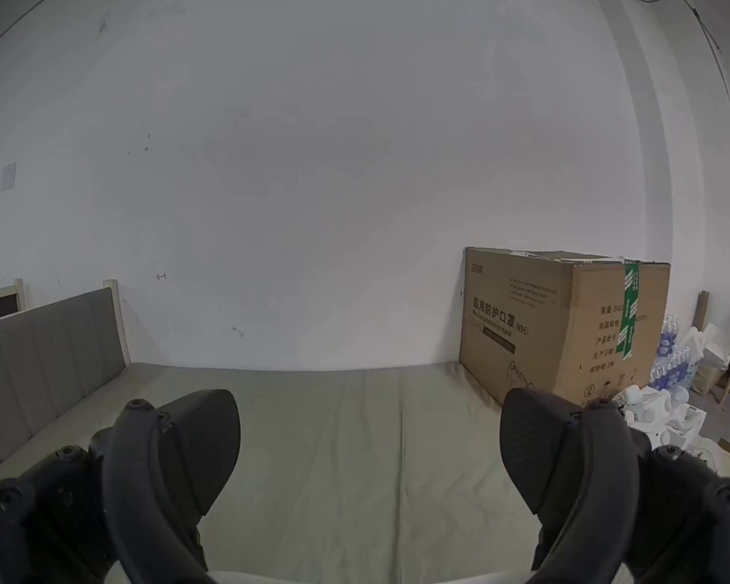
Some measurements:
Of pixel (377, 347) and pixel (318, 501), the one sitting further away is pixel (377, 347).
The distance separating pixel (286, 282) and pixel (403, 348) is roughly 54.1cm.
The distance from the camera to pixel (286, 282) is 107.9cm.
